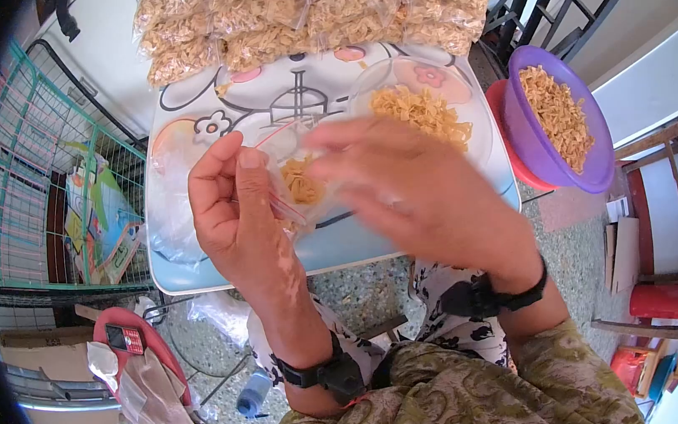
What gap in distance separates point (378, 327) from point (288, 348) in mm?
683

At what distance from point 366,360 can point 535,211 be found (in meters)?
1.028

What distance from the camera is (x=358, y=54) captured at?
1.231 feet

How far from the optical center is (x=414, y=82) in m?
0.371

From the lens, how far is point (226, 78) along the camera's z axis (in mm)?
353

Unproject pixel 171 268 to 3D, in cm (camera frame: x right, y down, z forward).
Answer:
(-23.6, 7.8, 29.9)

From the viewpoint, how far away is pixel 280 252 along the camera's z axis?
169mm

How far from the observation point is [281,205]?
0.194m

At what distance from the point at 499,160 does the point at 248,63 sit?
17.32 inches

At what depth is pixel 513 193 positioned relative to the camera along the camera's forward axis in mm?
351

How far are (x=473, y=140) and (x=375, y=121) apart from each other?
19.9 centimetres

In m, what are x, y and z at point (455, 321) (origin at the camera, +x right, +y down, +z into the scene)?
(0.197, 0.190, 0.381)

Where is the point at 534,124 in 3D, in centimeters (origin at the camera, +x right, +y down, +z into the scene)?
(33.5, -15.4, 33.2)

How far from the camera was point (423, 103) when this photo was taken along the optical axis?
29.0 centimetres

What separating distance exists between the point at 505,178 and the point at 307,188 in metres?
0.323

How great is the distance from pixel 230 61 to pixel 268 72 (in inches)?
2.70

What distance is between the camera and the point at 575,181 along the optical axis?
0.322 metres

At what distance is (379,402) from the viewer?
22.3 centimetres
